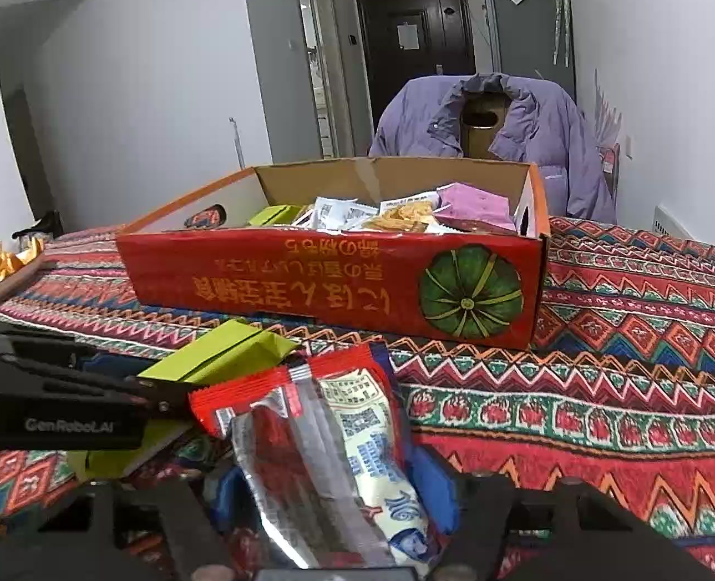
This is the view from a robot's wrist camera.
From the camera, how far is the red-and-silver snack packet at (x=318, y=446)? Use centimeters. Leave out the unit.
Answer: 13.2
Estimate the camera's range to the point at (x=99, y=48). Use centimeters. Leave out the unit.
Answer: 251.2
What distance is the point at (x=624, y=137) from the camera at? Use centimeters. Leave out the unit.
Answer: 135.4
